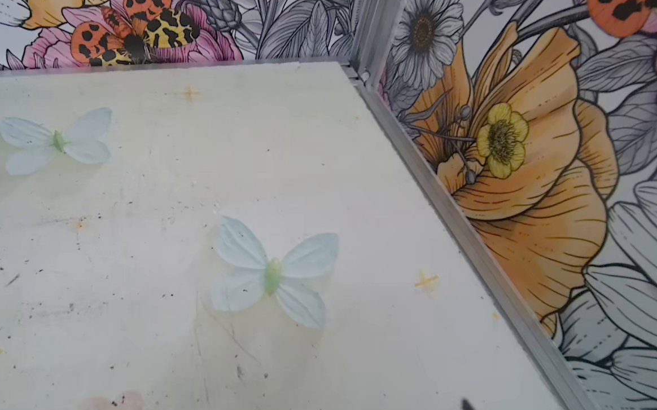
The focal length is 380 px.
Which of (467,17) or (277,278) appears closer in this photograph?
(277,278)

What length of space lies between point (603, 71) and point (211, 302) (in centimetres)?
31.7

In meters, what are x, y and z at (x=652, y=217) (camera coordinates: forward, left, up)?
(0.293, -0.208, -0.009)

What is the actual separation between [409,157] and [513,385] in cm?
21.4

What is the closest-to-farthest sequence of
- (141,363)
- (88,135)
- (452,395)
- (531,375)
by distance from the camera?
(141,363) < (452,395) < (531,375) < (88,135)

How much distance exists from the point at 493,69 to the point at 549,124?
0.075 m

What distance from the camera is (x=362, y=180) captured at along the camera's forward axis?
0.375 meters

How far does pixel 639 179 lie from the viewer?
29.7 cm

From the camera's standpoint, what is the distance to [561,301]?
0.356 meters

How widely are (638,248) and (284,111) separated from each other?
1.010 feet

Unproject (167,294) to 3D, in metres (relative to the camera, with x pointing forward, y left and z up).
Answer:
(0.252, 0.115, -0.060)

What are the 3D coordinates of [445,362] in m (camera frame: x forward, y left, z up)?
(0.275, -0.077, -0.102)

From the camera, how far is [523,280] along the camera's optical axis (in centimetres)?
38.8

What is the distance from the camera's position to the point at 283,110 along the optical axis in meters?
0.418

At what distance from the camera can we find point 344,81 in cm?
47.9

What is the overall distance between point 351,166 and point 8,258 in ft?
0.982

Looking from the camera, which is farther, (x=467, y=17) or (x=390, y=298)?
(x=467, y=17)

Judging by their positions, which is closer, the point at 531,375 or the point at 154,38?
the point at 531,375

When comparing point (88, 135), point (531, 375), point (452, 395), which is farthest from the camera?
point (88, 135)

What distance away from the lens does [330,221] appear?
1.092ft

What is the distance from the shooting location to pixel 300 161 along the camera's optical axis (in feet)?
1.227

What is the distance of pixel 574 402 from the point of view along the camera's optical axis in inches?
11.47

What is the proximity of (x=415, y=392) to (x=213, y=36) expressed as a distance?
42.0cm
